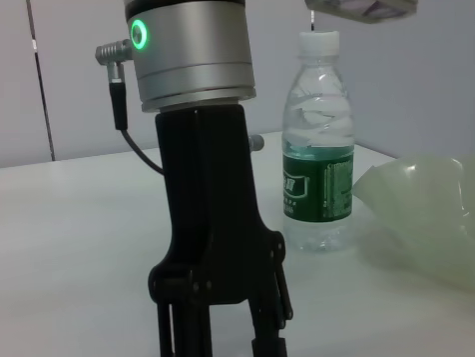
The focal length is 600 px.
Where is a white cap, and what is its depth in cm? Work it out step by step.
Position in the image: (315, 44)
Endpoints: (299, 44), (339, 44)
Size in pixels = 339 - 299 = 40 px
Physical size: about 3.0 cm
Depth = focal length * physical size / size in pixels = 600 * 3.0 / 40 = 45.0 cm
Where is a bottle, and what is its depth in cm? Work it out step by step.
Position in the image: (317, 139)
Endpoints: (318, 32), (318, 250)
Size in pixels = 250 - 32 = 218 px
Physical size: about 17.7 cm
Depth = focal length * physical size / size in pixels = 600 * 17.7 / 218 = 48.7 cm
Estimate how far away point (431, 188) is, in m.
0.56
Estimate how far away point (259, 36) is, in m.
0.90
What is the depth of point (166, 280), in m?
0.28
